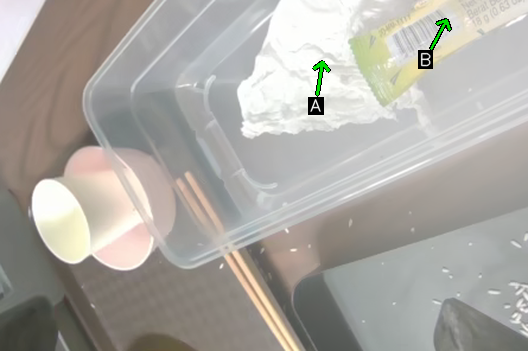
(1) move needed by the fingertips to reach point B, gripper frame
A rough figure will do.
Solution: 0.10 metres right, 0.07 metres up, 0.13 metres forward.
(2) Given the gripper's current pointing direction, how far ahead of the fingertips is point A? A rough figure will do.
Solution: Approx. 0.18 metres.
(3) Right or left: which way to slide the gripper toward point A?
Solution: Right.
